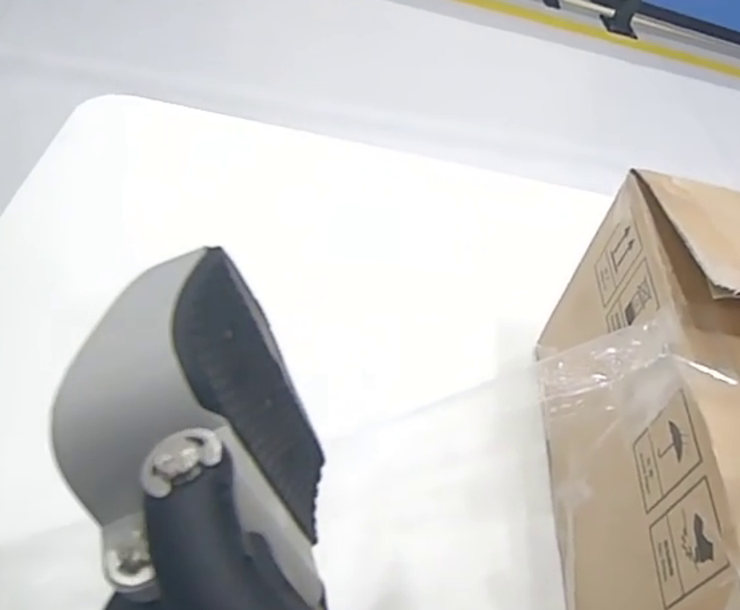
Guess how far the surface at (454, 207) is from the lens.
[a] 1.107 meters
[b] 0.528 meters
b
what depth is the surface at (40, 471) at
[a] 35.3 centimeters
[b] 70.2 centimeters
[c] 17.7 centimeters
a
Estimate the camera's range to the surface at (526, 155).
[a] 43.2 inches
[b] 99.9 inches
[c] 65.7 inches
c
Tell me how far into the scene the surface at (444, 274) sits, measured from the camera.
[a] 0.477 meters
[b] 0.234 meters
a
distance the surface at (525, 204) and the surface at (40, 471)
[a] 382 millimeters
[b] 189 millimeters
a
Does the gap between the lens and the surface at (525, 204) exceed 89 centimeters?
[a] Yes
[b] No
b
